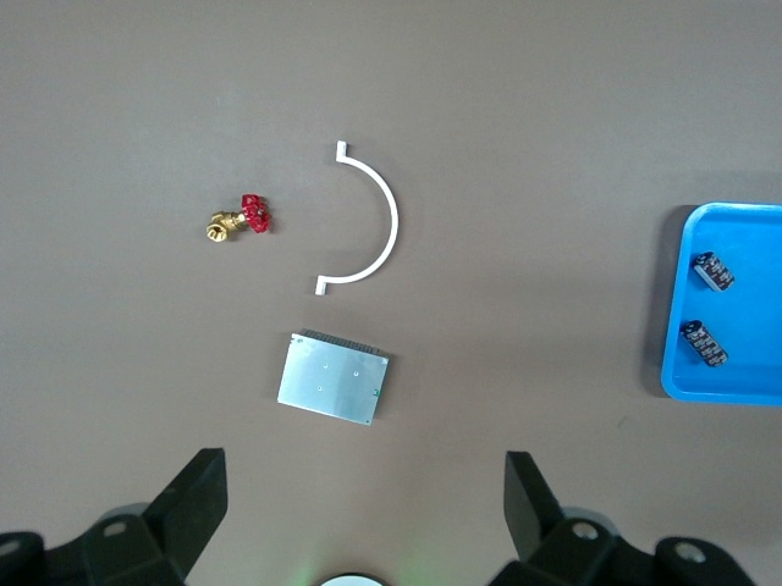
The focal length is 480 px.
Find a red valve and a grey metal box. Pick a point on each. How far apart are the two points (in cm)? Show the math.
Red valve: at (253, 206), depth: about 58.8 cm
Grey metal box: at (332, 377), depth: about 62.6 cm
Offset across the image: about 23.8 cm
Depth offset = 62.6 - 58.8 = 3.8 cm
Straight-line distance = sqrt(offset across the image^2 + depth offset^2) = sqrt(23.8^2 + 3.8^2) = 24.1 cm
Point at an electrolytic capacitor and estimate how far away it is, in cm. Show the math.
Pixel: (693, 330)
Edges: (687, 322), (720, 364)
Apparent size = sqrt((720 - 687)^2 + (364 - 322)^2) = 53 px
Actual size: about 7.4 cm
Distance from the camera = focal length * actual size / apparent size = 480 * 7.4 / 53 = 67.0 cm
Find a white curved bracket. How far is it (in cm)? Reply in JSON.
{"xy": [343, 158], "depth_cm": 59.6}
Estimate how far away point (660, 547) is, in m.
0.098
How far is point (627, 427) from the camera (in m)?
0.669
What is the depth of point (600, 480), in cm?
68.3
